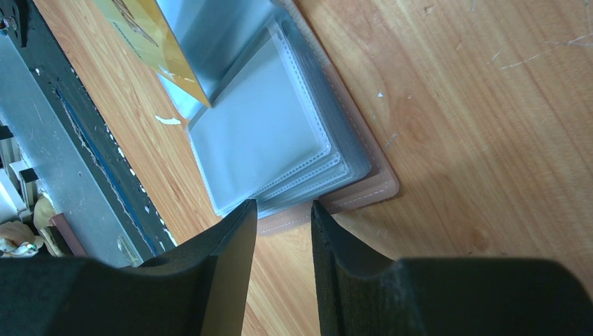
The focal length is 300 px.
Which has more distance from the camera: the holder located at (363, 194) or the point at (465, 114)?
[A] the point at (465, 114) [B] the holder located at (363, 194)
B
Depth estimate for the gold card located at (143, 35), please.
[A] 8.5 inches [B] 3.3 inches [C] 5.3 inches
C
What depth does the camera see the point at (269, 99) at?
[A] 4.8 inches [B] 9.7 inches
A
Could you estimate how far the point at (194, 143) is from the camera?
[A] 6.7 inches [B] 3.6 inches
A
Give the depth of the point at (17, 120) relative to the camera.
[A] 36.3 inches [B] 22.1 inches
B
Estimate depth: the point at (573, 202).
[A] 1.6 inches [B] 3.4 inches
B
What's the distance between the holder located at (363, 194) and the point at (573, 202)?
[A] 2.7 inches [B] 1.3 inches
A
